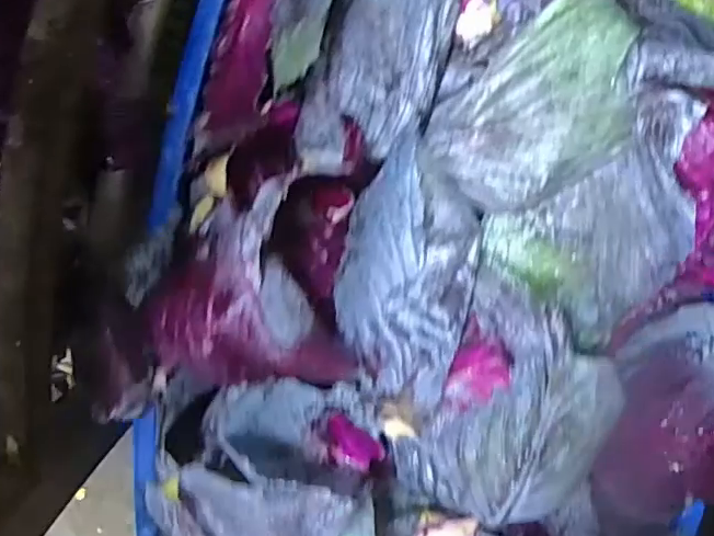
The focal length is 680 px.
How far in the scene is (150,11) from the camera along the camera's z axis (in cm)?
40.6

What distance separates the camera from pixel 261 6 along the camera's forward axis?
404mm

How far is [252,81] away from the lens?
400 millimetres

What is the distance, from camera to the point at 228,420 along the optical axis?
37.2cm

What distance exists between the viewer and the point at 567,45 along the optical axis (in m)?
0.372

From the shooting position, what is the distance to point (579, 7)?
36.4 cm

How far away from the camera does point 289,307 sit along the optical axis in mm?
367

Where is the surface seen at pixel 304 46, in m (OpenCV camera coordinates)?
(-0.035, -0.118, 0.359)

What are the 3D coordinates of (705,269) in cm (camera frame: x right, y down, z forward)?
(24.4, 0.2, 43.2)

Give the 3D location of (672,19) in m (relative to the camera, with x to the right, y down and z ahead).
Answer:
(0.181, -0.154, 0.357)

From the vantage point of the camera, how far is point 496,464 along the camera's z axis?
0.373 metres

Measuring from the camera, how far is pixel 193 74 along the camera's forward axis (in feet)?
1.379
